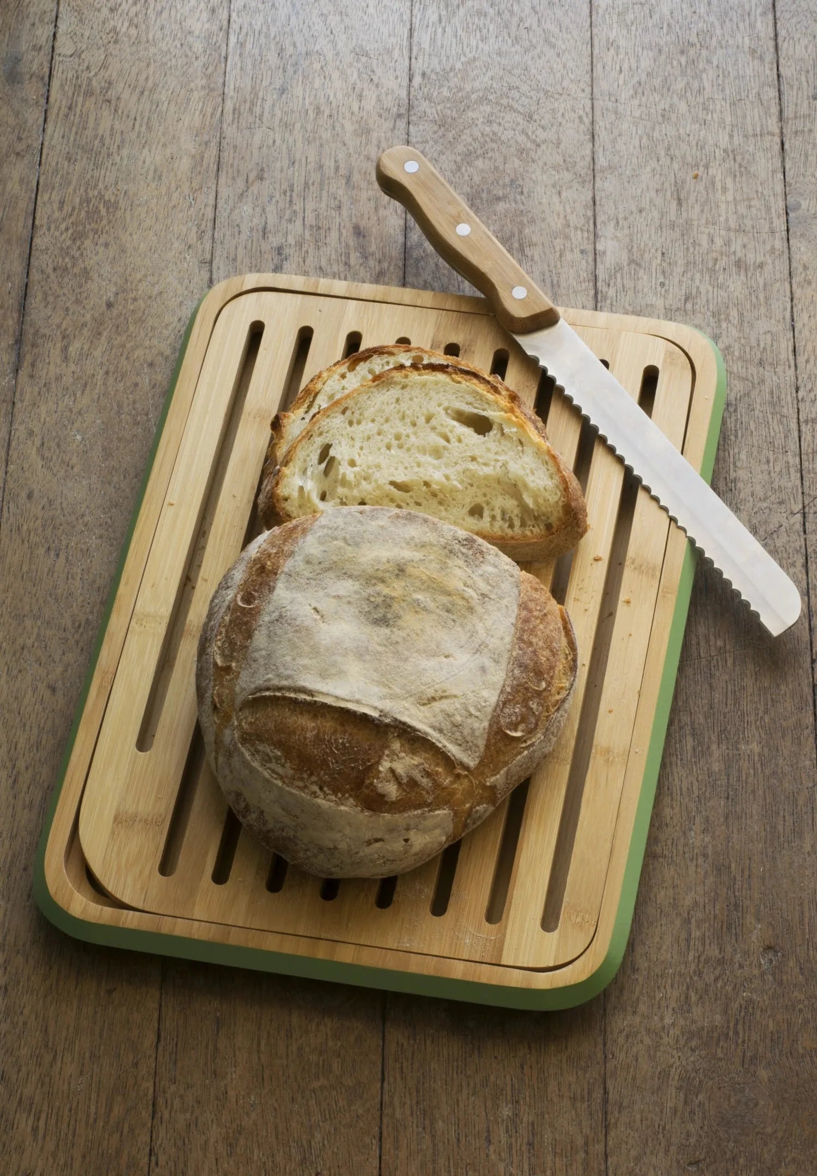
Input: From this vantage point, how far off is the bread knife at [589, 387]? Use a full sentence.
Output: The bread knife at [589, 387] has a depth from the camera of 85 cm.
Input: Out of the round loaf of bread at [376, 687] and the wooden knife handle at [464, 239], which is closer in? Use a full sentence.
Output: Measured from the camera, the closer of the round loaf of bread at [376, 687] and the wooden knife handle at [464, 239] is the round loaf of bread.
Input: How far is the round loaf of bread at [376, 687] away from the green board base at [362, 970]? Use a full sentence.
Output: Between the round loaf of bread at [376, 687] and the green board base at [362, 970], the distance is 15 cm.
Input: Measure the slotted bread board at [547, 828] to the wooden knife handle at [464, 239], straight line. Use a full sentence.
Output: From the slotted bread board at [547, 828] to the wooden knife handle at [464, 239] it is 32 cm.
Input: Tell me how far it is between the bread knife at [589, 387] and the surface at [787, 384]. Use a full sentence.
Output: A string stretched from the bread knife at [589, 387] to the surface at [787, 384] would measure 12 cm.
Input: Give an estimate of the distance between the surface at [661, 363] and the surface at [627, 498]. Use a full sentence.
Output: The actual distance between the surface at [661, 363] and the surface at [627, 498] is close to 8 cm.
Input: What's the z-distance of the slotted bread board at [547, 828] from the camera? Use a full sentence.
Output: The slotted bread board at [547, 828] has a depth from the camera of 79 cm.
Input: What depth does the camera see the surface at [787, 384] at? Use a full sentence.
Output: From the lens, the surface at [787, 384] is about 90 cm away.
